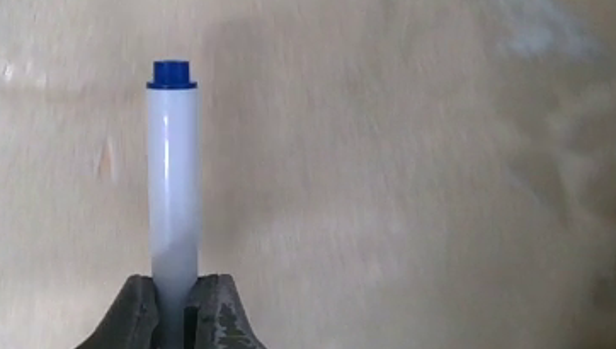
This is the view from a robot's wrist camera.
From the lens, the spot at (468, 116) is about 18 centimetres away.
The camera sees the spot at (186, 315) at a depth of 12 centimetres.
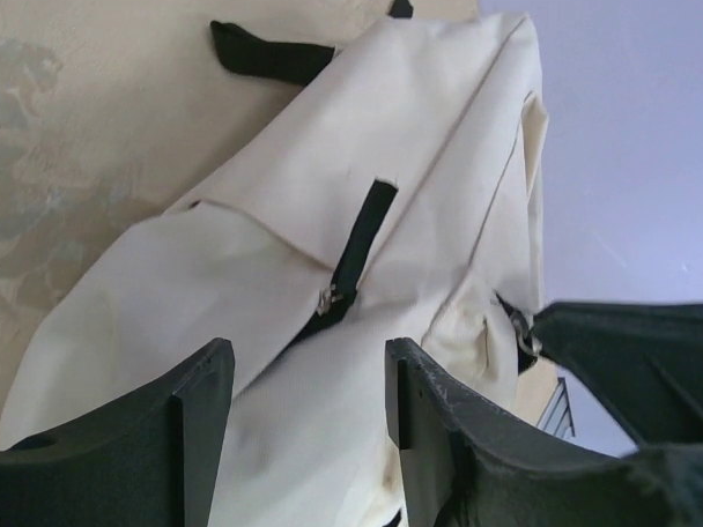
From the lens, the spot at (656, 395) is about 17 centimetres away.
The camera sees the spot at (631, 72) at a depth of 53 centimetres.
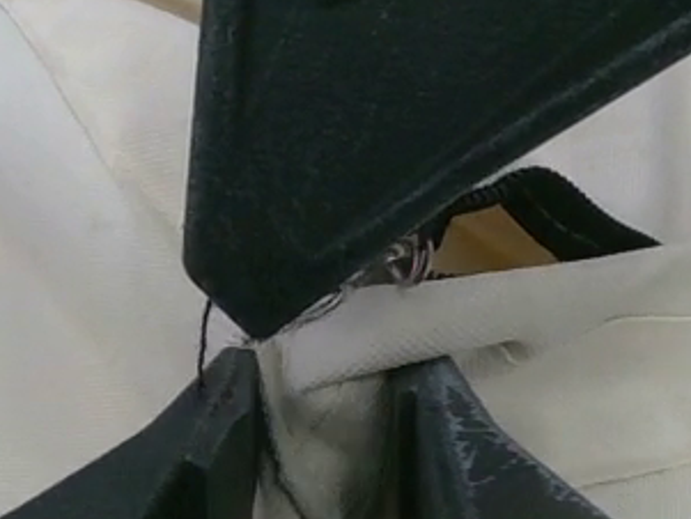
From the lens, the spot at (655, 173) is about 31 centimetres away.
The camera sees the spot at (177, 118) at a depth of 21 centimetres.
